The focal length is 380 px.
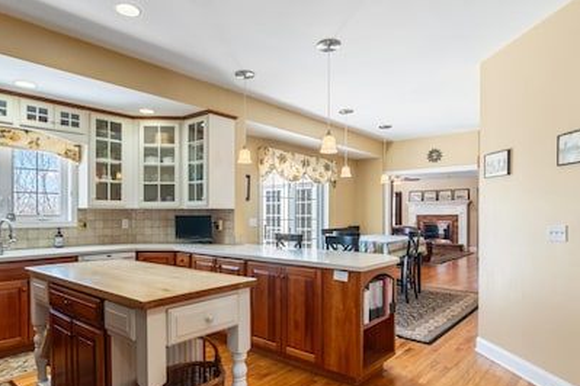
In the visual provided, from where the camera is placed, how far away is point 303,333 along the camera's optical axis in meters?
2.78

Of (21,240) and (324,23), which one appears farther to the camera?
(21,240)

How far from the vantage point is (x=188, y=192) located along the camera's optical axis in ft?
14.4

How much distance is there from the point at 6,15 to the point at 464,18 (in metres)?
3.28

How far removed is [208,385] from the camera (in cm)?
177

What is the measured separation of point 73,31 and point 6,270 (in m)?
2.02

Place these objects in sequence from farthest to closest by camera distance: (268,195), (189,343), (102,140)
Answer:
(268,195), (102,140), (189,343)

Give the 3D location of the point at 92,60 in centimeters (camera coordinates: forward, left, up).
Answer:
(322, 167, 110)

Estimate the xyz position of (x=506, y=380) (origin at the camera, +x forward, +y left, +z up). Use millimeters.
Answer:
(2685, -1580, -1388)

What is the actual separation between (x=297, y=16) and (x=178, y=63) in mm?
1383

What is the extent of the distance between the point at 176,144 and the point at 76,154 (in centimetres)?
107

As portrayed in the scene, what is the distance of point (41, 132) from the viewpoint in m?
3.65

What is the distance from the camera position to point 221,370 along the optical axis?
1.88 m

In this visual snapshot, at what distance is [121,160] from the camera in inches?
168

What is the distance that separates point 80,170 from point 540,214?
4272 millimetres

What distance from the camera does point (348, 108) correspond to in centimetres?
515

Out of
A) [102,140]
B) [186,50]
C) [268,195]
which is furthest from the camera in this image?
[268,195]

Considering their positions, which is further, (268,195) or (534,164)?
(268,195)

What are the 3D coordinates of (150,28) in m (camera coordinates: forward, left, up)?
(2.96, 1.07, 1.24)

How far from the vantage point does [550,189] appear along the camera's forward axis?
2.69 metres

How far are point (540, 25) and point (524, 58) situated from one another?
231 mm

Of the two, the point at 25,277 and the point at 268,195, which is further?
the point at 268,195

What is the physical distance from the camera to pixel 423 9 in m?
2.76
